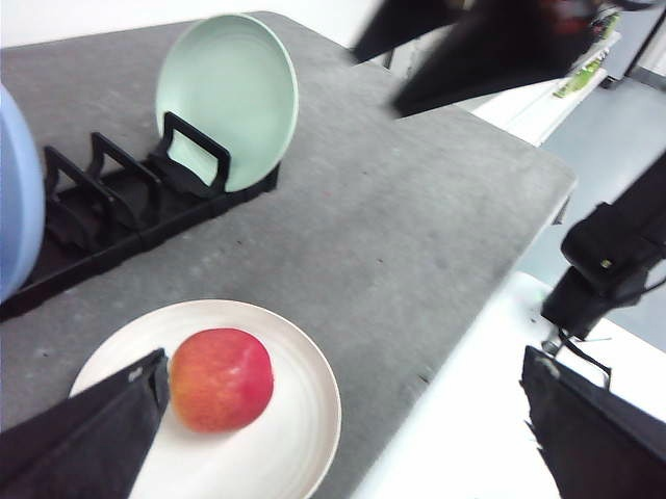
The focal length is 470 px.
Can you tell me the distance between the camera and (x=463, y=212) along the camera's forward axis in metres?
0.692

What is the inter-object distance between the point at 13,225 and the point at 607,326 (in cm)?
60.6

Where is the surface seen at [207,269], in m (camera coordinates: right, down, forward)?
(-0.146, 0.022, 0.499)

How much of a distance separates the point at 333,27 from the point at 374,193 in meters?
0.947

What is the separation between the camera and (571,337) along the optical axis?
0.542 meters

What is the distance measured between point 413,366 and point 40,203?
0.346m

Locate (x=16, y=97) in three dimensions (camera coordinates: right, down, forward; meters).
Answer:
(-0.447, -0.205, 0.640)

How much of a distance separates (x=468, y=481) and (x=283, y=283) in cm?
25.8

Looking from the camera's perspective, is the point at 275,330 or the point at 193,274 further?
the point at 193,274

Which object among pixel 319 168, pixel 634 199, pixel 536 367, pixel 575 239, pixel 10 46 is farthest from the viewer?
pixel 10 46

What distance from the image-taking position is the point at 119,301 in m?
0.445

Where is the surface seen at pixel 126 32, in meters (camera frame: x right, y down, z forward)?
(-0.399, -0.392, 0.862)

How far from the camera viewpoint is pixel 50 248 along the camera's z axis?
45.5cm

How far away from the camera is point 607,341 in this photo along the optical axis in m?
0.552

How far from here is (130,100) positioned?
0.699 m

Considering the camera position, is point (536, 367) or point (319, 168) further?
point (319, 168)

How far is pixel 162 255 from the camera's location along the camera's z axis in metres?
0.499

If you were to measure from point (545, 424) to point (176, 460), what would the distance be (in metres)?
0.322

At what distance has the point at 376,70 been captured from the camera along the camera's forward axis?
101.6 centimetres

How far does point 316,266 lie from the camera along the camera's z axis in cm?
54.0

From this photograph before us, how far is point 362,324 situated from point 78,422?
1.358 feet

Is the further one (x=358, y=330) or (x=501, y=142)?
(x=501, y=142)

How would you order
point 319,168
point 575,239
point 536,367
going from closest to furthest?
point 536,367 → point 575,239 → point 319,168
